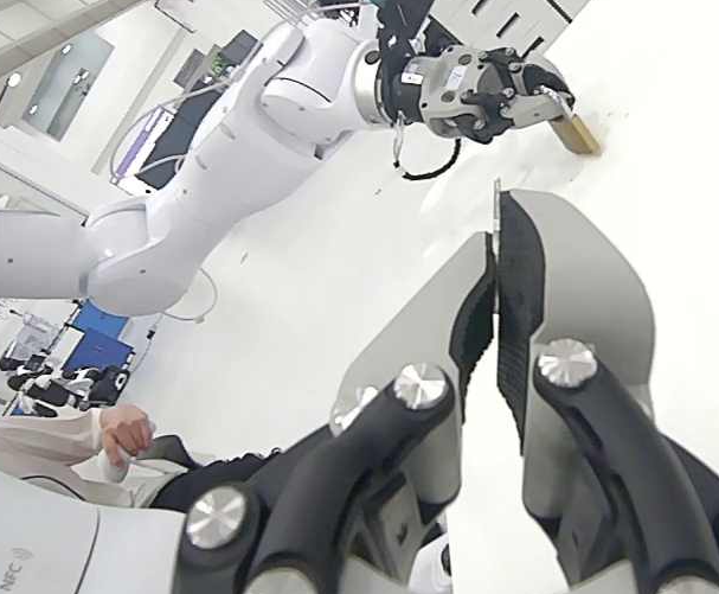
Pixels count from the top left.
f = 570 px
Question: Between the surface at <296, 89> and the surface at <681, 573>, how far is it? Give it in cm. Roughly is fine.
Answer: 52cm.

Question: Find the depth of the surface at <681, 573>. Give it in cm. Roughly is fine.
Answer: 7cm.

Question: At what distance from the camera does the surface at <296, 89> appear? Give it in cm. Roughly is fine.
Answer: 52cm.

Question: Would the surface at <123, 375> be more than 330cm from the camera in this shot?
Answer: Yep.

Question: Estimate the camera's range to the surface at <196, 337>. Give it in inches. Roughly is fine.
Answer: 196in.

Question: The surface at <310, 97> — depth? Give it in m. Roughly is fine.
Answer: 0.52m.

